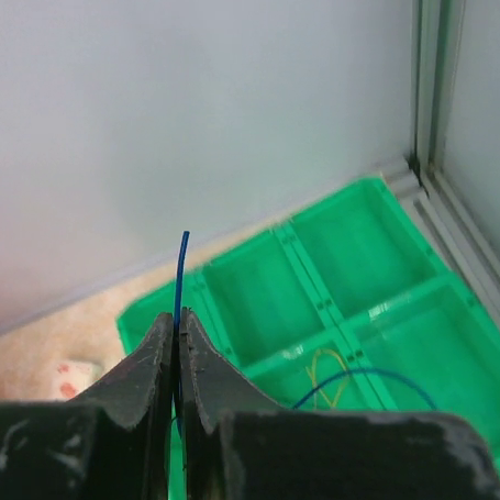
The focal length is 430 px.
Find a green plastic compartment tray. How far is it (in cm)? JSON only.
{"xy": [363, 252], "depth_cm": 54.0}
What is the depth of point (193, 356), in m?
0.100
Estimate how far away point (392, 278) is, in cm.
51.1
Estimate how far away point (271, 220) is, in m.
0.632
